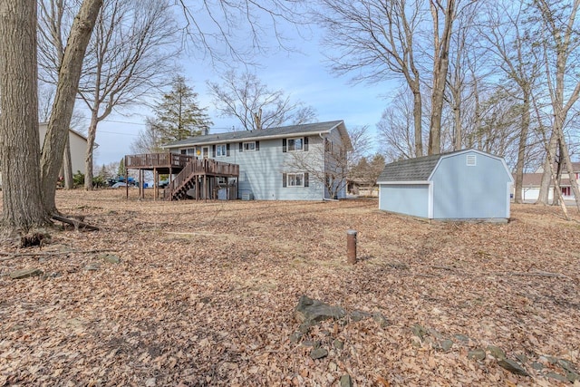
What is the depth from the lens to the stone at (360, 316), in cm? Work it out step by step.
Edge pixels: (351, 318), (369, 313)
Real size parallel to the image plane ≈ 20.7 cm
Size in the image = √((369 − 351)² + (318 − 313)²) = 19 px
Focal length ≈ 280 px
Distance = focal length × real size ÷ size in the image = 280 × 20.7 ÷ 19 = 305.1 cm
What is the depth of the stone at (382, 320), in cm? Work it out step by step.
Edge pixels: (373, 313), (387, 326)
Real size parallel to the image plane ≈ 20.4 cm
Size in the image = √((387 − 373)² + (326 − 313)²) = 19 px
Distance = focal length × real size ÷ size in the image = 280 × 20.4 ÷ 19 = 300.6 cm
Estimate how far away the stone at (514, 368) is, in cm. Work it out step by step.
Edge pixels: (498, 359), (528, 375)
Real size parallel to the image plane ≈ 28.0 cm
Size in the image = √((528 − 498)² + (375 − 359)²) = 34 px
Distance = focal length × real size ÷ size in the image = 280 × 28.0 ÷ 34 = 230.6 cm
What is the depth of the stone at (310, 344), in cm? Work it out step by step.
Edge pixels: (302, 344), (320, 344)
Real size parallel to the image plane ≈ 16.3 cm
Size in the image = 320 − 302 = 18 px
Distance = focal length × real size ÷ size in the image = 280 × 16.3 ÷ 18 = 253.6 cm
